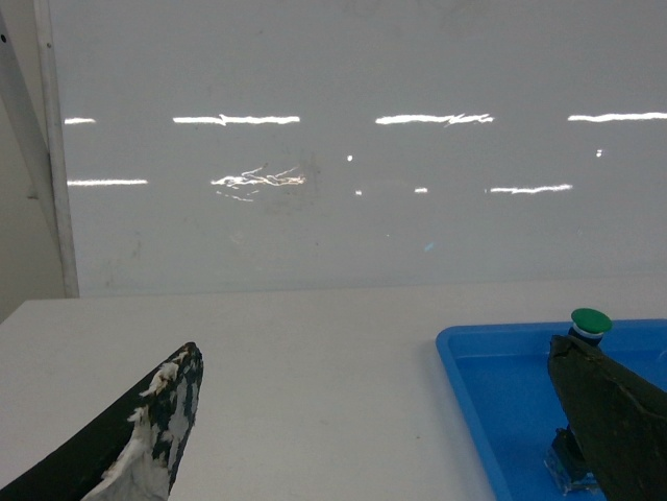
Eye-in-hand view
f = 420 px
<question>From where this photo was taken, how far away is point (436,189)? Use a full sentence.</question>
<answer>The scene depth at point (436,189) is 25.0 in.</answer>
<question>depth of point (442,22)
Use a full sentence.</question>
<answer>Point (442,22) lies at roughly 22.8 in from the camera.</answer>
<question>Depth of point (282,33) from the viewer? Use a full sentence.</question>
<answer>The distance from the camera to point (282,33) is 22.2 in.</answer>
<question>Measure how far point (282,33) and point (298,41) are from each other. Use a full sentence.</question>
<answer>A string stretched from point (282,33) to point (298,41) would measure 0.9 in.</answer>
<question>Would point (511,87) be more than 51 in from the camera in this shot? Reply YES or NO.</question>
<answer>NO</answer>
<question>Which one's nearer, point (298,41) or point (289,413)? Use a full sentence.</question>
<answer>Depth-wise, of point (298,41) and point (289,413), the nearer is point (289,413).</answer>
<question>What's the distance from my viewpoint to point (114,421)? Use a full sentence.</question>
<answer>Seen from the camera, point (114,421) lies at a depth of 2.8 in.</answer>
